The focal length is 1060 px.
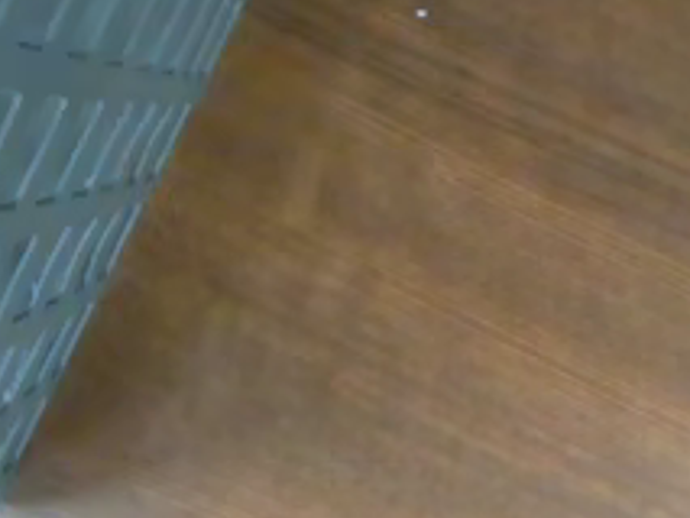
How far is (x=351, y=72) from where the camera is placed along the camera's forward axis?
1.293 ft

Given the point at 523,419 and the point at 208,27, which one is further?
the point at 523,419

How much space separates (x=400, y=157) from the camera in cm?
39.3

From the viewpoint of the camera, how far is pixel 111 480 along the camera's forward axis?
0.422 m

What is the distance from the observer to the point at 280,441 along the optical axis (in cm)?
40.9

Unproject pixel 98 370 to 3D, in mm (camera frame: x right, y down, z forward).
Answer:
(-90, 43, 420)

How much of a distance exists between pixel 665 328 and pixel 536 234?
6.0 centimetres

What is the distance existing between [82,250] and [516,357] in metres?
0.155

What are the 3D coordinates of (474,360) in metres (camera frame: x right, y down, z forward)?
(0.049, 0.038, 0.392)

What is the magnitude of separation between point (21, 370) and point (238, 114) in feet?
0.392

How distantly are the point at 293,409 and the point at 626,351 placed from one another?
0.128 metres

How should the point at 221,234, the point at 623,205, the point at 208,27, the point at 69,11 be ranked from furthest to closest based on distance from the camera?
the point at 221,234 → the point at 623,205 → the point at 208,27 → the point at 69,11

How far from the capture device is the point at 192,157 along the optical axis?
40.7cm

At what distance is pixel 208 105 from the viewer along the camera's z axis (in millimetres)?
404

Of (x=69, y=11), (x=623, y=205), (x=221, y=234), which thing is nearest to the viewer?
(x=69, y=11)

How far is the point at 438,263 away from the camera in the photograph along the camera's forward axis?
39.3 cm

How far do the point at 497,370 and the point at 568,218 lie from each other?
0.206ft

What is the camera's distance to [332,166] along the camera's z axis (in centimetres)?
39.8

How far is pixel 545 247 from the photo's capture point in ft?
1.262

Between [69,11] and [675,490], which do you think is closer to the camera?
[69,11]

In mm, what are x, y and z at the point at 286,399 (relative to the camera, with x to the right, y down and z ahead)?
(-20, 54, 407)

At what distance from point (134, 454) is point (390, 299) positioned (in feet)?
0.380

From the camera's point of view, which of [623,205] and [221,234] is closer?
[623,205]
